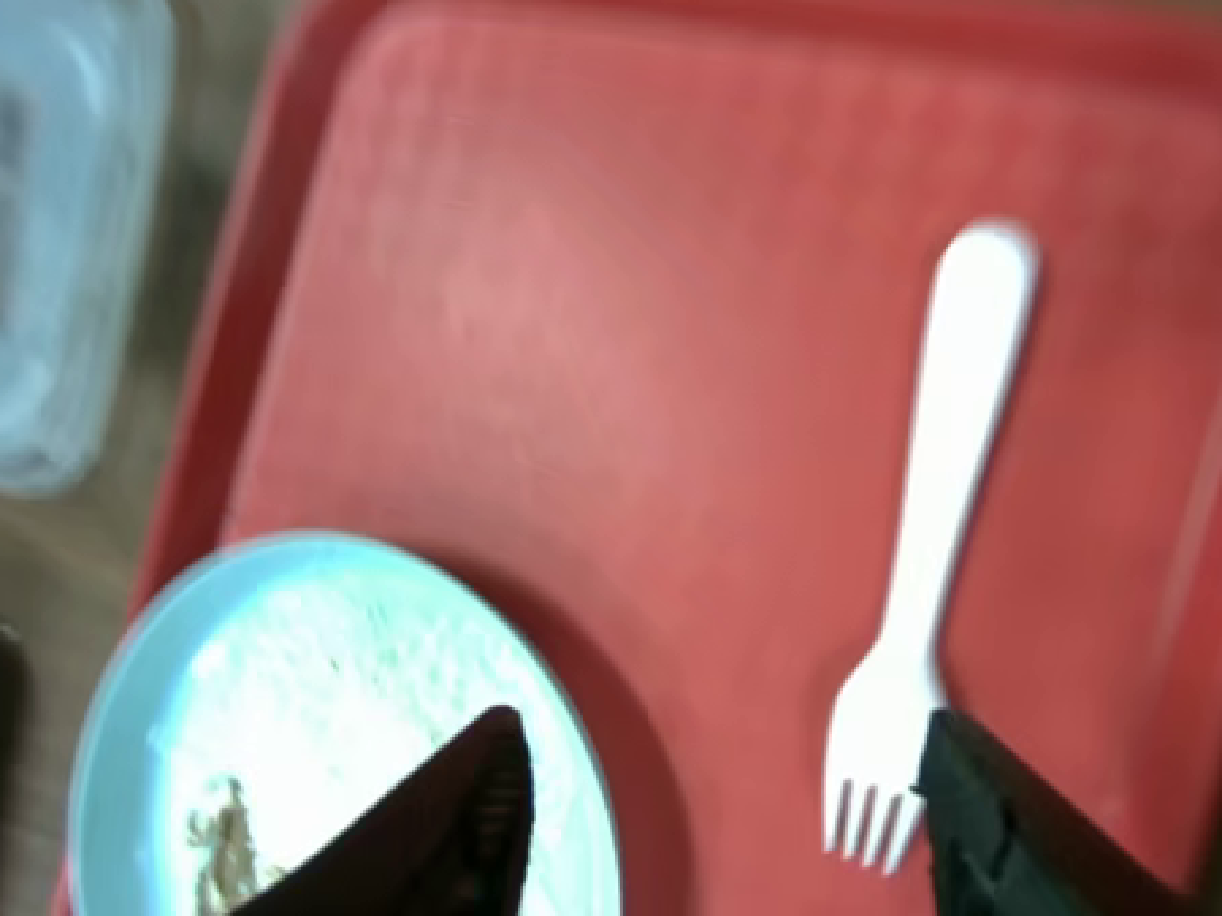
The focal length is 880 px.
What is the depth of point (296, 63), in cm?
28.0
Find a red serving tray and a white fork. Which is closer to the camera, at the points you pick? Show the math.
Red serving tray: at (616, 174), depth ≈ 25.2 cm
White fork: at (984, 283), depth ≈ 21.7 cm
Compare the depths: 21.7 < 25.2
Closer: white fork
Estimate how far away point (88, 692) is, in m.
0.300
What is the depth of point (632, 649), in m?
0.240
